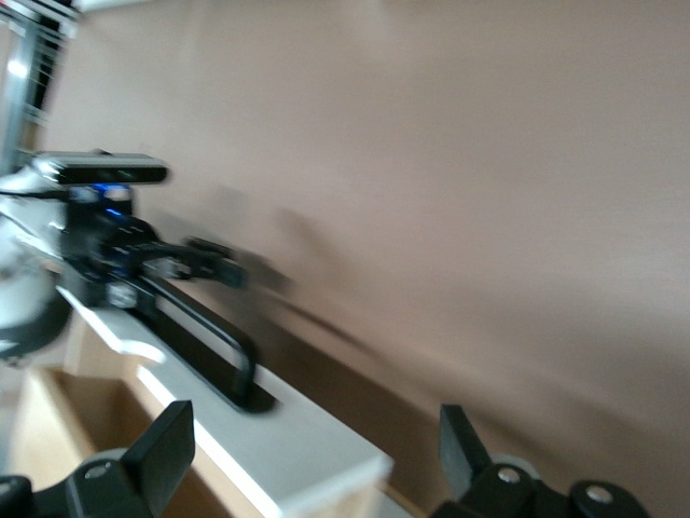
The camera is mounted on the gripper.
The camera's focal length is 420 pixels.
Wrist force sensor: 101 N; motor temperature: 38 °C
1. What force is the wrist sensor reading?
101 N
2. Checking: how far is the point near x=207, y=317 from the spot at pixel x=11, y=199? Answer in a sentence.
The Euclidean distance from the point near x=207, y=317 to the spot at pixel x=11, y=199 measures 25.4 cm.
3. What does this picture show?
A wrist-level view of another robot arm with a black gripper and a camera-like bar, beside a wooden unit with a pale top and an open compartment, against a plain wall.
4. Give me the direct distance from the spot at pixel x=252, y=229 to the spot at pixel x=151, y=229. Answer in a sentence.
The spot at pixel x=151, y=229 lies at a distance from the spot at pixel x=252, y=229 of about 15.5 cm.
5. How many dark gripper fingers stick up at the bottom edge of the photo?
There are two dark gripper fingers.
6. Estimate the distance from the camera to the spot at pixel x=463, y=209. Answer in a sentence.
As far as I can tell, the spot at pixel x=463, y=209 is 33.6 cm from the camera.
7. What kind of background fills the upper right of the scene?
A plain, pinkish-beige wall
